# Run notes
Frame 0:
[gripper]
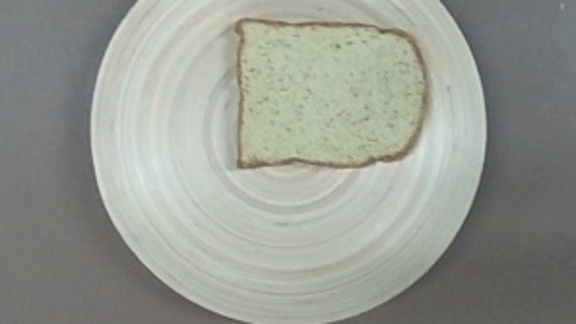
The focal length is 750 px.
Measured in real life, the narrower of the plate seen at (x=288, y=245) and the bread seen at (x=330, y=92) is the bread.
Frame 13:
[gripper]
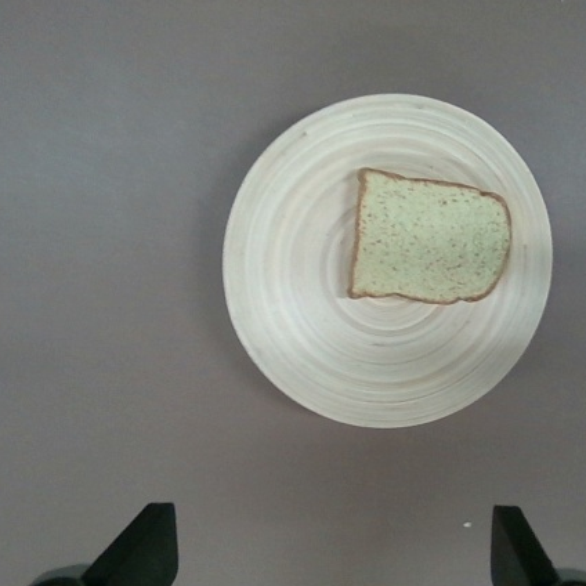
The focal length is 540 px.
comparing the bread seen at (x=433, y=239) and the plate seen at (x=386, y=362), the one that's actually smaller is the bread.
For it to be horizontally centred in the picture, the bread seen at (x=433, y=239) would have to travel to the left.
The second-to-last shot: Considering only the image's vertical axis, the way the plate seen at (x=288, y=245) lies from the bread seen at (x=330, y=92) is down.
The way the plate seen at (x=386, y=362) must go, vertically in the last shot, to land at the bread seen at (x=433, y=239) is up.
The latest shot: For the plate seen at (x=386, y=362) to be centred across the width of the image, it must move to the left.
